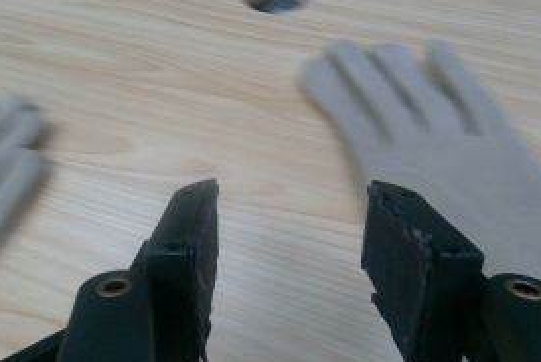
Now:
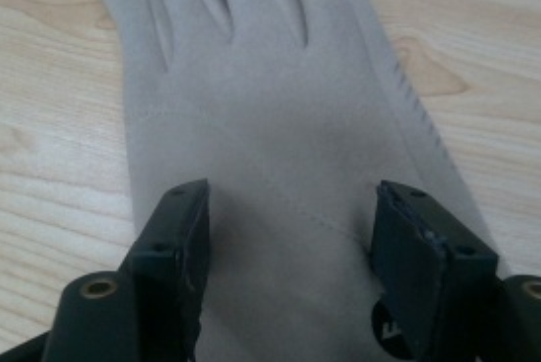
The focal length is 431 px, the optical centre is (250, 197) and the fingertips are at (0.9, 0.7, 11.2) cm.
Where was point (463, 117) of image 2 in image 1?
out of view
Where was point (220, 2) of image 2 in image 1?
[407, 107]
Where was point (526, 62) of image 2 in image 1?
out of view
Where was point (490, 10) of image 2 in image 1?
out of view
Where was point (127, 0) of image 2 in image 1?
[337, 101]
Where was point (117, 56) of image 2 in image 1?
[328, 136]
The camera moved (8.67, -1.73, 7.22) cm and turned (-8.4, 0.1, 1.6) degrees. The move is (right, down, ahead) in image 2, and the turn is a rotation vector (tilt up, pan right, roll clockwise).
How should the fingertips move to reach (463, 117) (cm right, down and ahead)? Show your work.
In image 1: out of view, so can't triangulate
Depth ≈ 13.3 cm
Right of the camera = (x − centre x) × depth ÷ focal length = (463 − 250) × 13.3 ÷ 431 = 6.6 cm
Down from the camera = (y − centre y) × depth ÷ focal length = (117 − 197) × 13.3 ÷ 431 = -2.5 cm
From the fingertips = (right, down, depth) − fingertips = (6.6, -2.5, 13.3) − (0.9, 0.7, 11.2) = (5.7, -3.2, 2.1) cm
Would the fingertips close on that exact spot? no
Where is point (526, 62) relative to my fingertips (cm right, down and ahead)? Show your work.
In image 1: out of view, so can't triangulate
Depth ≈ 14.1 cm
Right of the camera = (x − centre x) × depth ÷ focal length = (526 − 250) × 14.1 ÷ 431 = 9.0 cm
Down from the camera = (y − centre y) × depth ÷ focal length = (62 − 197) × 14.1 ÷ 431 = -4.4 cm
From the fingertips = (right, down, depth) − fingertips = (9.0, -4.4, 14.1) − (0.9, 0.7, 11.2) = (8.1, -5.1, 2.9) cm
Would the fingertips close on that exact spot? no
